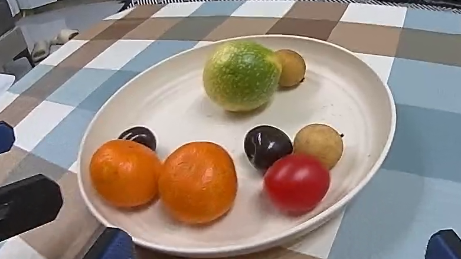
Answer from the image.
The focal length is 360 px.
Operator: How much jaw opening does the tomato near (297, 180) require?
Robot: Just about 1.1 in.
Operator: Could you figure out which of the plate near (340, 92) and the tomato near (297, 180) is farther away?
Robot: Farther: the plate
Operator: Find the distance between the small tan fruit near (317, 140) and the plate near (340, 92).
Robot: I'd say 2.9 in.
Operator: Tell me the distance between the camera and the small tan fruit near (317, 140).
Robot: It's 7.4 in away.
